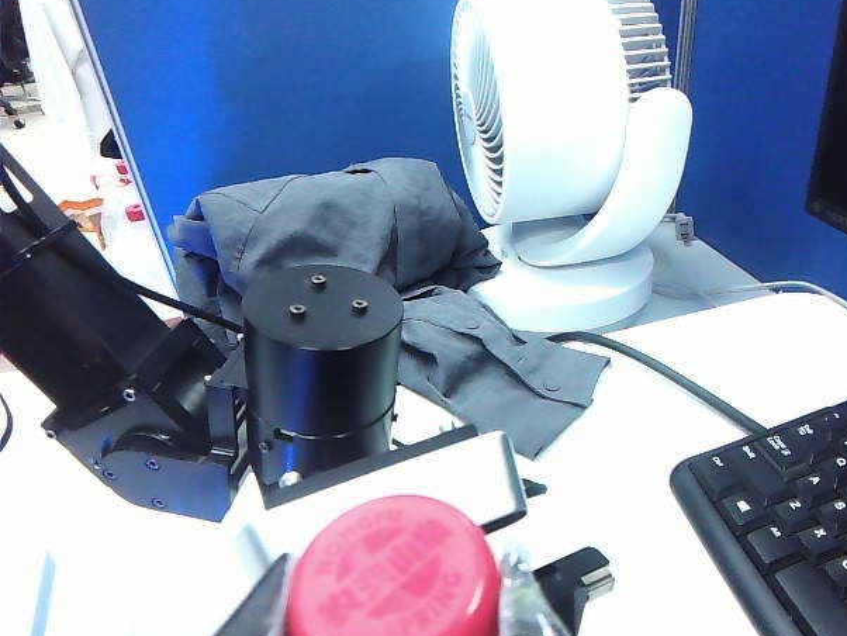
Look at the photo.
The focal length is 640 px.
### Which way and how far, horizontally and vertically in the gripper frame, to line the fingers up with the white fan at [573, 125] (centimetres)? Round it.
The sideways and vertical offset from the gripper's axis to the white fan at [573, 125] is 9 cm right and 5 cm down.

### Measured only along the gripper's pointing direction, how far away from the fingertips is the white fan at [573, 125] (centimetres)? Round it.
43 cm in the pointing direction.

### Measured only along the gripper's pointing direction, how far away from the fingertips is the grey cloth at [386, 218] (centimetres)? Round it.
41 cm in the pointing direction.

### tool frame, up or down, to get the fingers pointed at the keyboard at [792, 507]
To aim directly at the keyboard at [792, 507], the end effector must shift, in its own frame, down.

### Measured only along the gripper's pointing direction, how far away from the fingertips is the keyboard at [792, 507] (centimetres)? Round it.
18 cm in the pointing direction.

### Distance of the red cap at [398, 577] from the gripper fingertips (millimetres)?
Distance is 3 mm.

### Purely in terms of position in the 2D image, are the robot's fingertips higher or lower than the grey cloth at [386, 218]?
In the 2D image, the robot's fingertips appear lower than the grey cloth at [386, 218].

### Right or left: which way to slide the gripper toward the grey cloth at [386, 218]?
My answer: left.

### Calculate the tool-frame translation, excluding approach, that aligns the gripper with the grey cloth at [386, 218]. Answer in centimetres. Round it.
Move the gripper 6 cm left and 12 cm down.

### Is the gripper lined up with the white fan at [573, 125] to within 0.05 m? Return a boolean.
False

